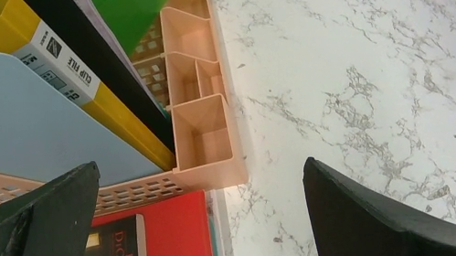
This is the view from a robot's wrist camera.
Which is nearer to bumping into the top border of the picture: the bare marble @ 357,46 or the red plastic folder @ 176,222?
a: the bare marble b: the red plastic folder
=> a
Which is safer from a crop that removes the top part of the photo, the red plastic folder @ 176,222 or the bare marble @ 357,46?
a: the red plastic folder b: the bare marble
=> a
If the picture were mirrored horizontally, on which side of the bare marble @ 357,46 would the red plastic folder @ 176,222 show up, left or right?
a: left b: right
=> b
If a robot misplaced the bare marble @ 357,46 onto the red plastic folder @ 176,222's location, which direction in the image fixes it, left or right?
a: left b: right
=> b
